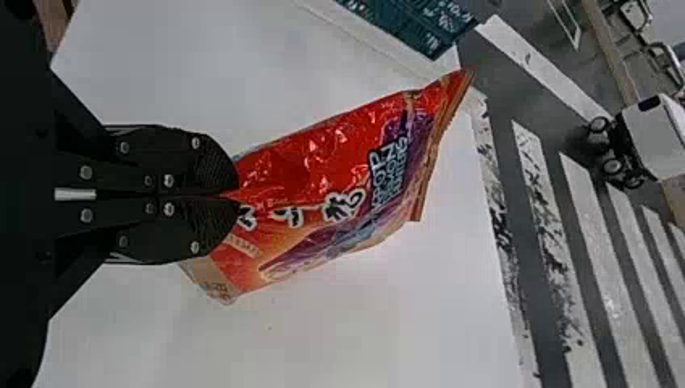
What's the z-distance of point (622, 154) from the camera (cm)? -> Around 362.6 centimetres.
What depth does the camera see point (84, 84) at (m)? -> Around 0.296 metres.
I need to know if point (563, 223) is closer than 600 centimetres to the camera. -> Yes.
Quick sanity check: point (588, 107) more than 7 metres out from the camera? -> No.
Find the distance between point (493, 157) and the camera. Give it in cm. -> Around 230.9 centimetres.
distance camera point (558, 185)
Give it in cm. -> Around 279.6 centimetres.
